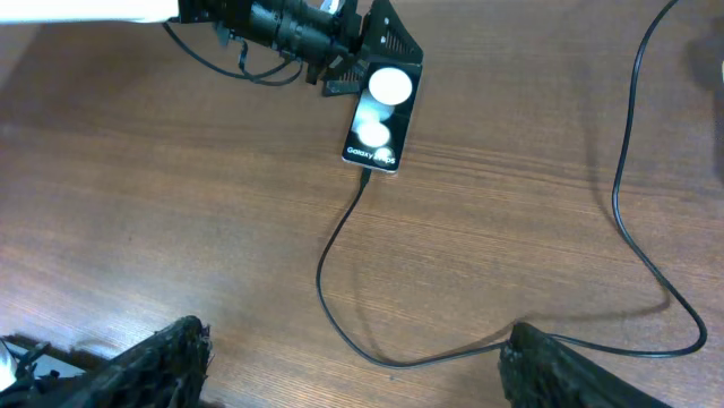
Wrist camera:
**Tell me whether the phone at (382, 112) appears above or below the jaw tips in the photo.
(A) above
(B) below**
(A) above

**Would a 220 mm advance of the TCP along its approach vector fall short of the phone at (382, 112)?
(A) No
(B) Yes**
(B) Yes

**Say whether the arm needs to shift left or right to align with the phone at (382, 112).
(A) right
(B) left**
(A) right

